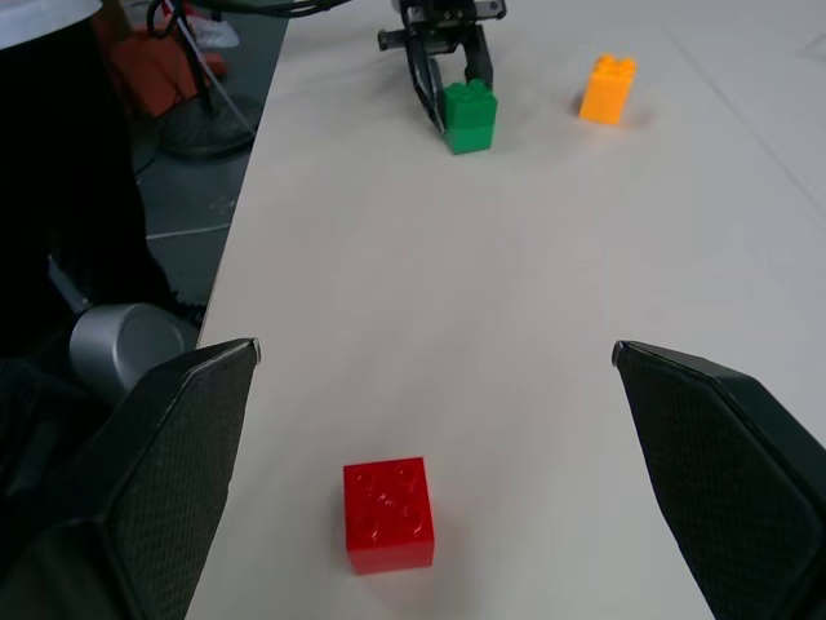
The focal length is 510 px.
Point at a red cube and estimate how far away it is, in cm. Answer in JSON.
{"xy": [389, 513], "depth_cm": 16.8}
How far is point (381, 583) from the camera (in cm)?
19.0
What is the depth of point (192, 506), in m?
0.070
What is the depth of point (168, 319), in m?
0.421
